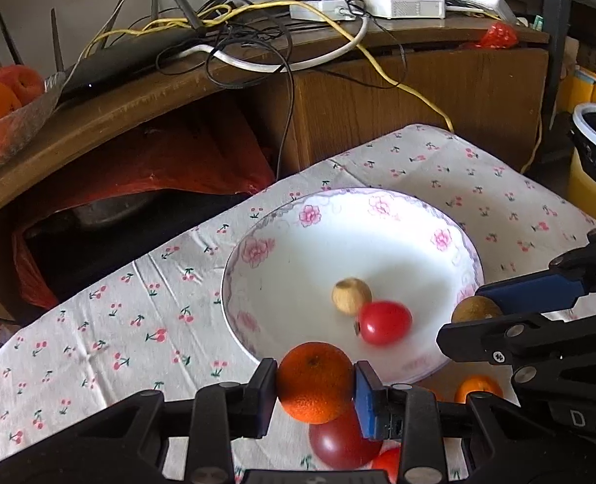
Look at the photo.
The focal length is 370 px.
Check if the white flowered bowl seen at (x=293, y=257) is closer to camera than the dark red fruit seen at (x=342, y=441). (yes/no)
No.
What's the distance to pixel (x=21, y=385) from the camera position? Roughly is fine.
Approx. 23 centimeters.
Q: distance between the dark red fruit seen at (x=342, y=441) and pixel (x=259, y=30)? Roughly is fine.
Approx. 41 centimeters.
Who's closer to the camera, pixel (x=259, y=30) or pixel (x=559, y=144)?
Pixel (x=259, y=30).
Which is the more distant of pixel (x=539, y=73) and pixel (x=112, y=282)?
Pixel (x=539, y=73).
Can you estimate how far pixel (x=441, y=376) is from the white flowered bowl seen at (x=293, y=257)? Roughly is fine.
Approx. 14 centimeters.
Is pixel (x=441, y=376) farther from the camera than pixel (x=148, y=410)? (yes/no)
Yes.
